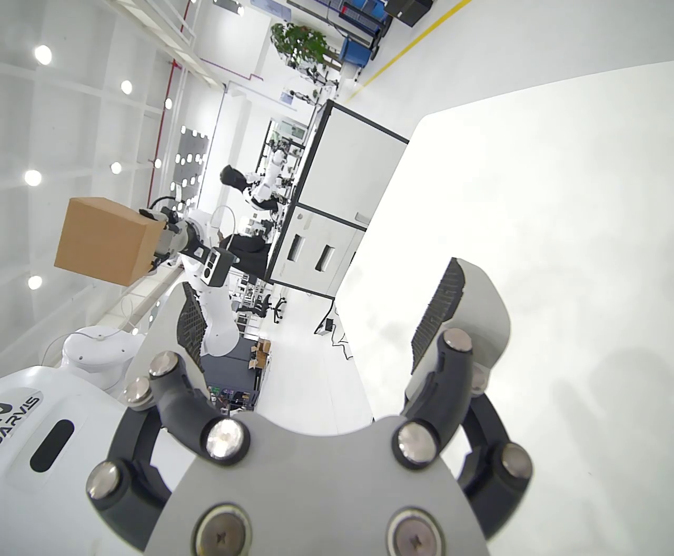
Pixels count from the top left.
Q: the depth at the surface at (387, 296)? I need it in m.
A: About 0.554 m.
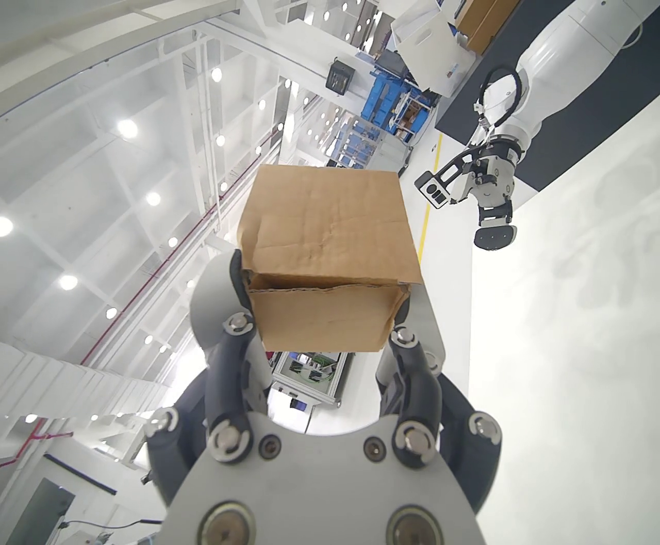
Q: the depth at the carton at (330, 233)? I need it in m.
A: About 0.108 m.
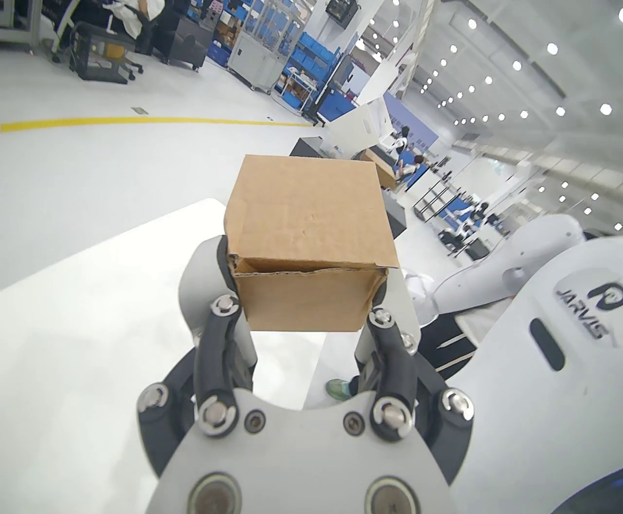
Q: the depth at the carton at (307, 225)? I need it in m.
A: About 0.105 m.
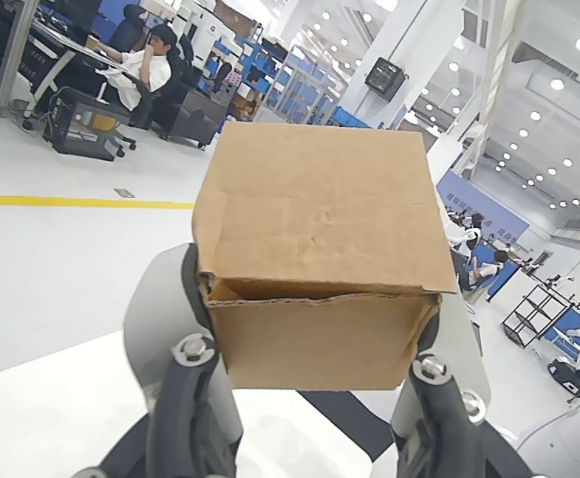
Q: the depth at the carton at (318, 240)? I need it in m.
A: About 0.104 m.
